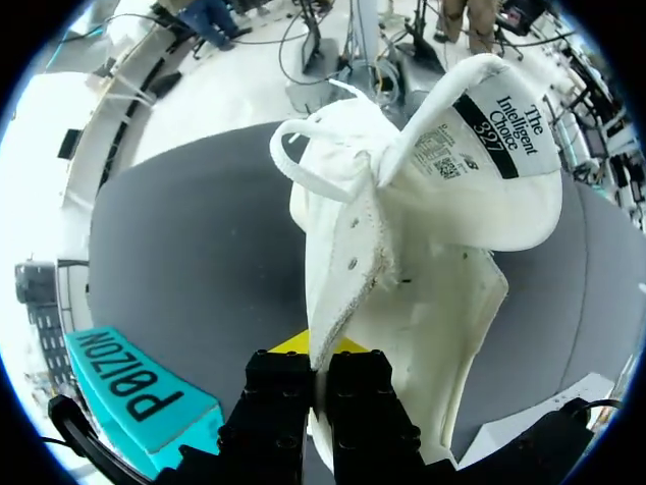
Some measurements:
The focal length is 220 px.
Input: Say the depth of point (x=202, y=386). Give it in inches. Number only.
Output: 9.4
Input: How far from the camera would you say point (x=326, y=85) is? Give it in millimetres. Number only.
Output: 752
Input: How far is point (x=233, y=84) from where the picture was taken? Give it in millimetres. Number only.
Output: 1276
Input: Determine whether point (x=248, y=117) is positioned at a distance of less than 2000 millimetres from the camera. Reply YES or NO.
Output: YES.
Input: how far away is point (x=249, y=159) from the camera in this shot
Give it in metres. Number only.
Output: 0.255
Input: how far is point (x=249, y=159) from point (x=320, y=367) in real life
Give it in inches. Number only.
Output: 10.1
